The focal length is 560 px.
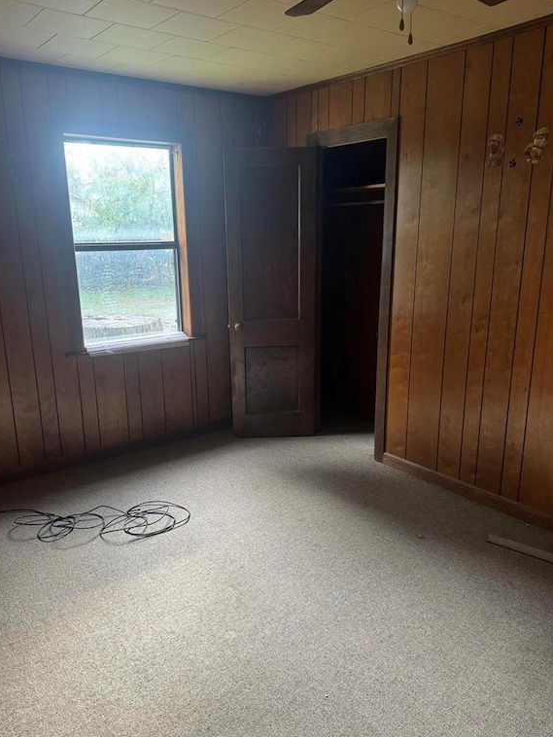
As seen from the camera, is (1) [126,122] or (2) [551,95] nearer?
(2) [551,95]

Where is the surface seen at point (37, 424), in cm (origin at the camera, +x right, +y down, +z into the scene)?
(-159, 37, 368)

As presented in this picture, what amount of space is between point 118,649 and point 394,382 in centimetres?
240

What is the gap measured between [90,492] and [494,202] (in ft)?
9.59

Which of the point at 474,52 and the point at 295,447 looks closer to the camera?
the point at 474,52

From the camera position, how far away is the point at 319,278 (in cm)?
423

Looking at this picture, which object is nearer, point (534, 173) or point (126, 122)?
point (534, 173)

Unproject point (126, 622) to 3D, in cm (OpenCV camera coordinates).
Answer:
(-63, 106, 230)

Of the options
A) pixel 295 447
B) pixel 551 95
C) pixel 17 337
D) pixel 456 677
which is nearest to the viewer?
pixel 456 677

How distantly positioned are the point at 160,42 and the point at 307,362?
2319mm

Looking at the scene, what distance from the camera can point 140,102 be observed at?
12.5 ft

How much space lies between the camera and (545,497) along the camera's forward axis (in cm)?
301

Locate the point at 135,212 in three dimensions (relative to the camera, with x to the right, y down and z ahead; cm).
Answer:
(-100, -111, 397)

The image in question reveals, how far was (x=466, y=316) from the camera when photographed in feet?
10.7

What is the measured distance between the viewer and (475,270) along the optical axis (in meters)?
3.20

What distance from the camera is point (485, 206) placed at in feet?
10.2

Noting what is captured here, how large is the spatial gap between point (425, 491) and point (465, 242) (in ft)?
5.00

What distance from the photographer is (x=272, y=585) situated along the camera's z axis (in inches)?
99.9

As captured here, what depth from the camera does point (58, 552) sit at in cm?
282

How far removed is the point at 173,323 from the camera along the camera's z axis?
14.2 ft

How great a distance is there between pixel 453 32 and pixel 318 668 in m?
3.02

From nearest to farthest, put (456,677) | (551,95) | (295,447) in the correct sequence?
(456,677) < (551,95) < (295,447)

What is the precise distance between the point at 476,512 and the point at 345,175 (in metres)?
3.00
